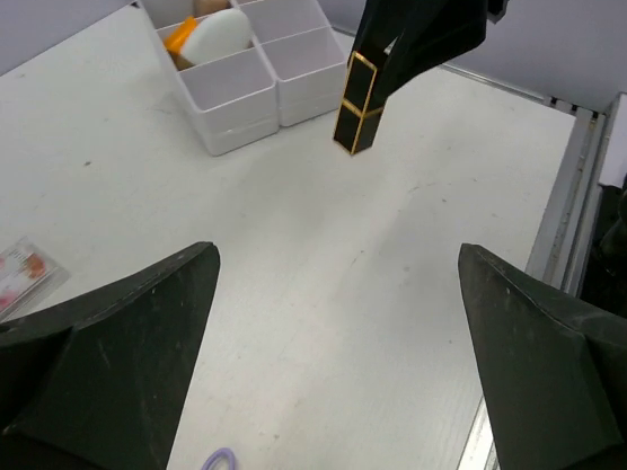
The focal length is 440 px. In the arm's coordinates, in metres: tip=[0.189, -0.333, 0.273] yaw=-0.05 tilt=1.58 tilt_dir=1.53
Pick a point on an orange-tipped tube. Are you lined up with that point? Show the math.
Orange-tipped tube: at (178, 40)
Spot straight below the gripper: (324, 435)
Gap right in the image ≈ -0.181 m
Gap up in the image ≈ 0.363 m
Image right, in the arm's axes = (cos(yaw), sin(yaw)) = (cos(-0.05), sin(-0.05)) = (0.999, -0.050)
Image up, in the arm's axes = (-sin(yaw), cos(yaw)) = (0.050, 0.999)
Move = gap right × image right + gap up × image up = -0.181 × (0.999, -0.050) + 0.363 × (0.050, 0.999) = (-0.163, 0.372) m
New position = tip + move = (0.189, -0.333) + (-0.163, 0.372) = (0.026, 0.039) m
Length of the move = √((-0.163)² + 0.372²) = 0.406 m
Lined up (within 0.02 m)? 0.406 ≥ 0.02, so no
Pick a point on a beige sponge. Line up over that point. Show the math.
Beige sponge: at (217, 33)
Spot straight below the gripper: (324, 435)
Gap right in the image ≈ -0.136 m
Gap up in the image ≈ 0.361 m
Image right, in the arm's axes = (cos(yaw), sin(yaw)) = (cos(-0.05), sin(-0.05)) = (0.999, -0.050)
Image up, in the arm's axes = (-sin(yaw), cos(yaw)) = (0.050, 0.999)
Move = gap right × image right + gap up × image up = -0.136 × (0.999, -0.050) + 0.361 × (0.050, 0.999) = (-0.118, 0.367) m
New position = tip + move = (0.189, -0.333) + (-0.118, 0.367) = (0.071, 0.034) m
Length of the move = √((-0.118)² + 0.367²) = 0.386 m
Lined up before the move (within 0.02 m)? 0.386 ≥ 0.02, so no
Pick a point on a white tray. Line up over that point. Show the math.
White tray: at (241, 109)
Spot straight below the gripper: (324, 435)
Gap right in the image ≈ -0.109 m
Gap up in the image ≈ 0.308 m
Image right, in the arm's axes = (cos(yaw), sin(yaw)) = (cos(-0.05), sin(-0.05)) = (0.999, -0.050)
Image up, in the arm's axes = (-sin(yaw), cos(yaw)) = (0.050, 0.999)
Move = gap right × image right + gap up × image up = -0.109 × (0.999, -0.050) + 0.308 × (0.050, 0.999) = (-0.093, 0.313) m
New position = tip + move = (0.189, -0.333) + (-0.093, 0.313) = (0.096, -0.020) m
Length of the move = √((-0.093)² + 0.313²) = 0.327 m
Lined up before the move (within 0.02 m)? 0.327 ≥ 0.02, so no
